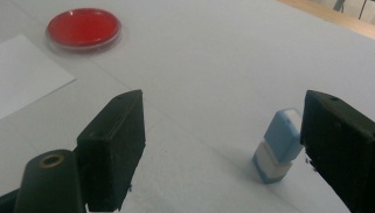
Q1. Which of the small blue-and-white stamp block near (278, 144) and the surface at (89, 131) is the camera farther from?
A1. the small blue-and-white stamp block near (278, 144)

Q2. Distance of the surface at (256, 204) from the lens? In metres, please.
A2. 0.179 metres

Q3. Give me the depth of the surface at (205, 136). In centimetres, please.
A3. 21.4 centimetres

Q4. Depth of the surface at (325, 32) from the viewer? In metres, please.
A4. 0.340 metres

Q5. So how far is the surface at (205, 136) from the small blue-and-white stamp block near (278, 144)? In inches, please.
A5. 2.7 inches

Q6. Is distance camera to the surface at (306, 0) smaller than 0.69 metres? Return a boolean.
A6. true

